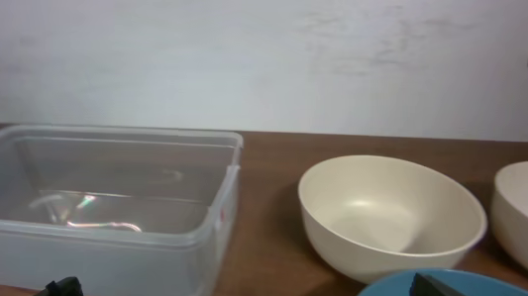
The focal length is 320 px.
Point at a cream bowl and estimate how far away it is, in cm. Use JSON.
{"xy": [394, 219], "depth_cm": 38.1}
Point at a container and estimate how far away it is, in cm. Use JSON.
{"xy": [99, 204], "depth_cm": 43.6}
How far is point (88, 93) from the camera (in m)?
0.660
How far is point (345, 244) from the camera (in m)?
0.268
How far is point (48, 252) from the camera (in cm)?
26.5
